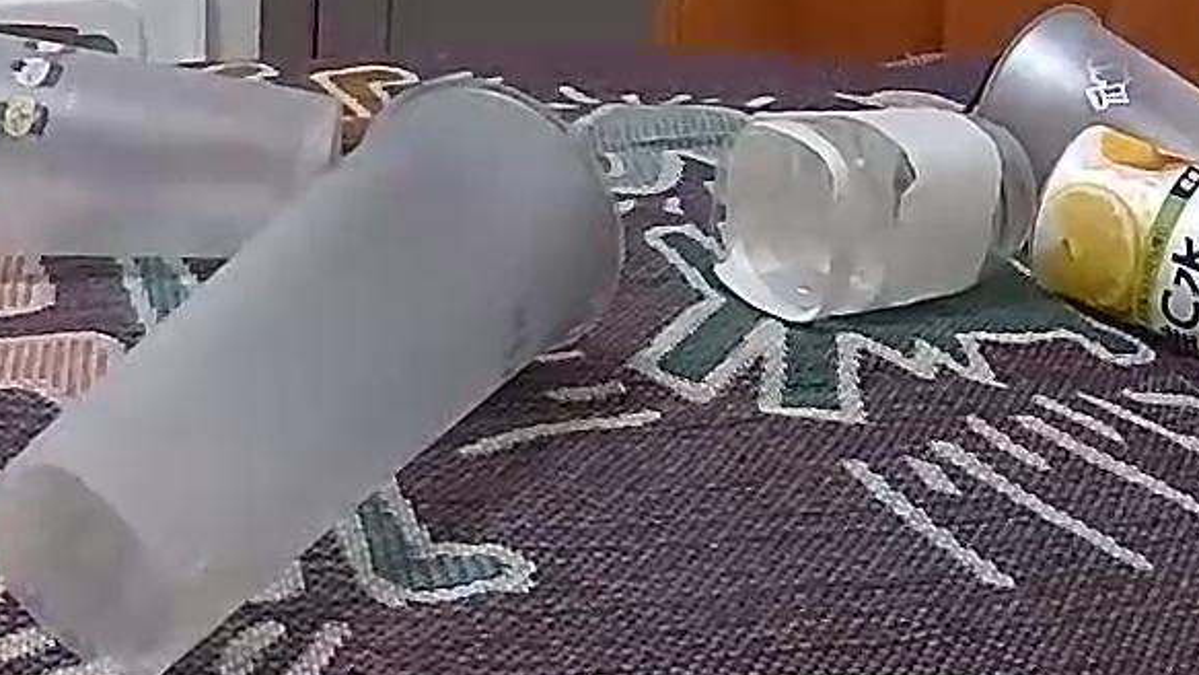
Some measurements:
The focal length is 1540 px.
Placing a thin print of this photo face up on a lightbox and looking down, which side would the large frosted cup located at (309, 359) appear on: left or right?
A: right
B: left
B: left
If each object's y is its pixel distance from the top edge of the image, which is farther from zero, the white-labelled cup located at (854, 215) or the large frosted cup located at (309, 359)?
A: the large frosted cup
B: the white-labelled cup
A: the large frosted cup
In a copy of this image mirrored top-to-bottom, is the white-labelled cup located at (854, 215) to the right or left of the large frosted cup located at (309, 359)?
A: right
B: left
A: right
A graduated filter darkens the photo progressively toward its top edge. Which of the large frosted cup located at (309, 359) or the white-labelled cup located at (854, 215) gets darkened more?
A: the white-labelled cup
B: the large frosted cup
A: the white-labelled cup
